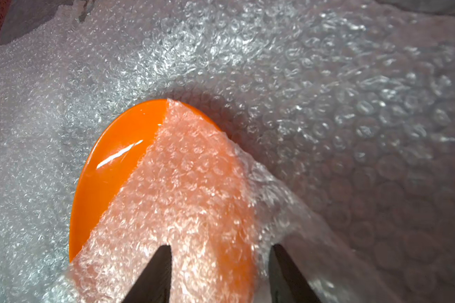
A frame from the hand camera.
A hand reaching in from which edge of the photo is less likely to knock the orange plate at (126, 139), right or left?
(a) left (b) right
b
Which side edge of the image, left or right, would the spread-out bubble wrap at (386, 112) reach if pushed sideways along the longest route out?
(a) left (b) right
a
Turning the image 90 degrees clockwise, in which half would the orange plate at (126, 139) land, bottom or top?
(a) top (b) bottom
a
